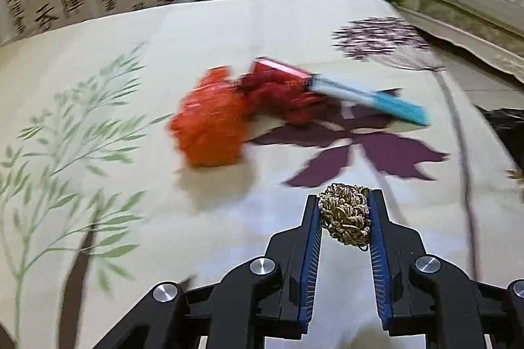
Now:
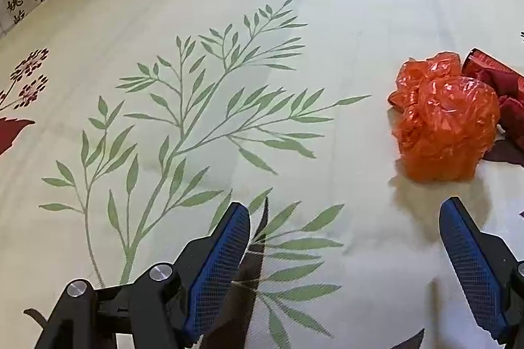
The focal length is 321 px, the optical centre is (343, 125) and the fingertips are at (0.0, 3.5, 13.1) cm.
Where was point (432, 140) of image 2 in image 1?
[184, 134]
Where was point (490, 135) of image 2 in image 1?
[231, 122]
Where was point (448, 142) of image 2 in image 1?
[194, 133]
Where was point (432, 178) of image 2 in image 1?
[198, 164]
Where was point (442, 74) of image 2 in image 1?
[208, 85]
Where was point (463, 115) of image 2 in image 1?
[203, 110]
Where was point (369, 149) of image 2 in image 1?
[167, 151]
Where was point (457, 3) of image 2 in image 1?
[279, 20]
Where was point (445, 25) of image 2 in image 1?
[261, 42]
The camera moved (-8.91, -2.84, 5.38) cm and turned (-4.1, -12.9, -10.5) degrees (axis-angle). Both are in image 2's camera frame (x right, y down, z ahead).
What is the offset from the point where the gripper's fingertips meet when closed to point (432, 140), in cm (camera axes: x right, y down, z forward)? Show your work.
In image 1: (184, 134)
Lens distortion: too large to triangulate
Estimated depth: about 13.5 cm
Right of the camera = (x - centre x) * depth / focal length = (432 - 343) * 13.5 / 321 = 3.7 cm
Down from the camera = (y - centre y) * depth / focal length = (140 - 125) * 13.5 / 321 = 0.6 cm
Offset = (right, down, depth) - fingertips = (3.7, 0.6, 13.5) - (0.0, 3.5, 13.1) = (3.7, -2.9, 0.4) cm
Would closing now pinch that exact spot? no
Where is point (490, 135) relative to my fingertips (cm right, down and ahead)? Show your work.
In image 1: (231, 122)
Lens distortion: too large to triangulate
Estimated depth: about 13.6 cm
Right of the camera: about 6.7 cm
Down from the camera: about 0.4 cm
Offset = (right, down, depth) - fingertips = (6.7, 0.4, 13.6) - (0.0, 3.5, 13.1) = (6.7, -3.1, 0.5) cm
Would closing now pinch that exact spot? no
